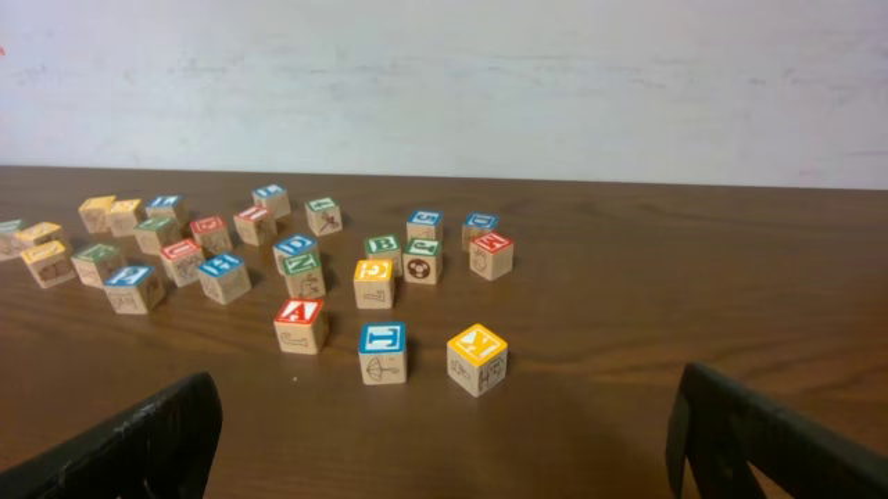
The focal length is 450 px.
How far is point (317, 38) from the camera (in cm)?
55.2
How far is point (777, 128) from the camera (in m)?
0.55
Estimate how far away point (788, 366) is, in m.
0.32
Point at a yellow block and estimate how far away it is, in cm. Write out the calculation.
Location: (477, 356)
Opposite edges: (455, 337), (500, 382)
Span in pixels = sqrt((500 - 455)^2 + (382 - 337)^2) = 64 px
True span: about 4.4 cm
Depth = focal length * true span / span in pixels = 450 * 4.4 / 64 = 30.9 cm
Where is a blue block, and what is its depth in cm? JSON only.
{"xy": [382, 345], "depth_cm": 30.3}
